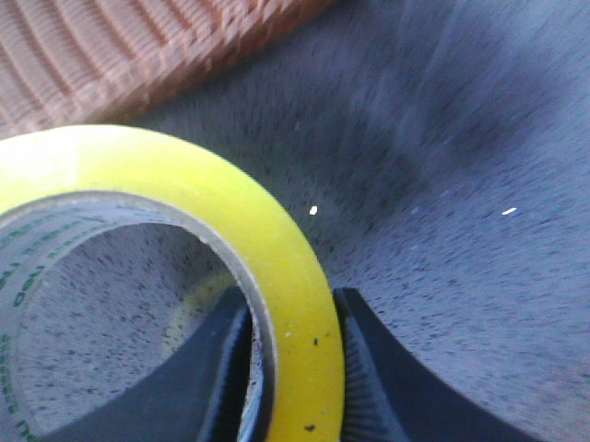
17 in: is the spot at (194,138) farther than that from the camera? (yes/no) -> No
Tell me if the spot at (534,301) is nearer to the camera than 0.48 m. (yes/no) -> Yes
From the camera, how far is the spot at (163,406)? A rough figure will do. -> Its depth is about 7 cm.
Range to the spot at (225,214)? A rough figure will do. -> 10 cm, roughly.
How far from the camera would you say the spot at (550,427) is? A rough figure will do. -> Depth: 23 cm.
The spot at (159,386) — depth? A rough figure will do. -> The depth is 7 cm.
